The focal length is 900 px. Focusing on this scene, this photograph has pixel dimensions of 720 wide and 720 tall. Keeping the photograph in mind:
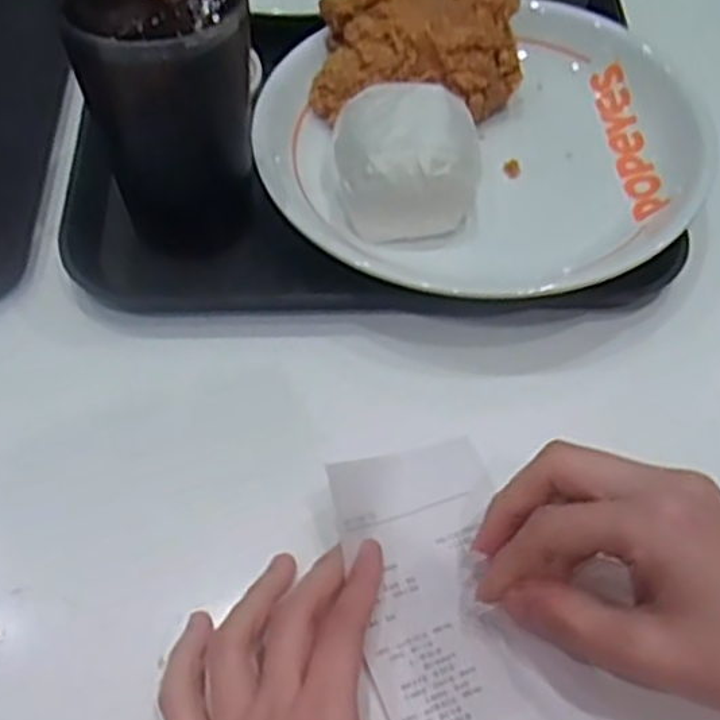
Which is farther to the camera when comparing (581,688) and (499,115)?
(499,115)

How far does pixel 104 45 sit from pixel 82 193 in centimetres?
12.0

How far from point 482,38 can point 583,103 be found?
0.226 feet

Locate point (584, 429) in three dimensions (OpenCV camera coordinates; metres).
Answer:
(0.103, 0.032, 0.410)

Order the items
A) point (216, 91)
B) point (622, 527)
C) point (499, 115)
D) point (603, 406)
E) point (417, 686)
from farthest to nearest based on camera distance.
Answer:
point (499, 115) > point (603, 406) > point (216, 91) > point (417, 686) > point (622, 527)

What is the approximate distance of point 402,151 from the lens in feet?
1.324

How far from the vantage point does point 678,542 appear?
0.926ft

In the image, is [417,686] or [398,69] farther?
[398,69]

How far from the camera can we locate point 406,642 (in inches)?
13.40

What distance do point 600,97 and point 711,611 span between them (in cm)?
30.3

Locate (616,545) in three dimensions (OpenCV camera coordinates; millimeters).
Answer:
(84, 61, 292)

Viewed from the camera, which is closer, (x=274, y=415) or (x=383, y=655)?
(x=383, y=655)

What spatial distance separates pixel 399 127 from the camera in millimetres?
409

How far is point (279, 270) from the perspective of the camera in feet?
1.404

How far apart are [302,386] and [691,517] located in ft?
0.594

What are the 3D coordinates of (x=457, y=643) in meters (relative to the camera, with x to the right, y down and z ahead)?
(0.037, 0.109, 0.341)

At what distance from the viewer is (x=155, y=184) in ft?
1.299

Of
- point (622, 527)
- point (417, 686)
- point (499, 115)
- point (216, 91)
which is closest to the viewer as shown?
point (622, 527)

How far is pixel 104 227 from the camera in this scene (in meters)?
0.450

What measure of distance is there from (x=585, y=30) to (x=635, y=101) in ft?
0.167

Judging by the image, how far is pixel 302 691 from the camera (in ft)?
0.986

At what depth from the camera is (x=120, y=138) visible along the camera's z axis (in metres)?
0.374

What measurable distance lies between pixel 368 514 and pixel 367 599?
0.043m
